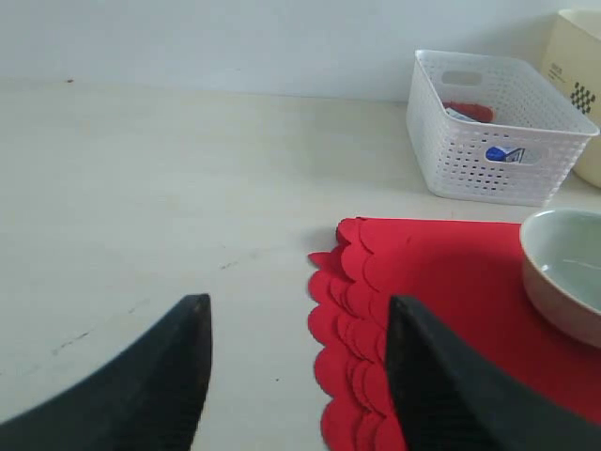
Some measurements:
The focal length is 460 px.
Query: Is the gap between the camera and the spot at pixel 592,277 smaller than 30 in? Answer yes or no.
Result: yes
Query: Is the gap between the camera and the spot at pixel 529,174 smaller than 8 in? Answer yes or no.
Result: no
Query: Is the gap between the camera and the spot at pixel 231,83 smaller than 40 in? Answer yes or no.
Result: yes
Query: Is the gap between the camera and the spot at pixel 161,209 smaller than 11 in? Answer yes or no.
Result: no
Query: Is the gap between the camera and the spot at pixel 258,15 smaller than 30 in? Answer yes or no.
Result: yes
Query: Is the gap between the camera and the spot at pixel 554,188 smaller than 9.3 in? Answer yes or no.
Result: no
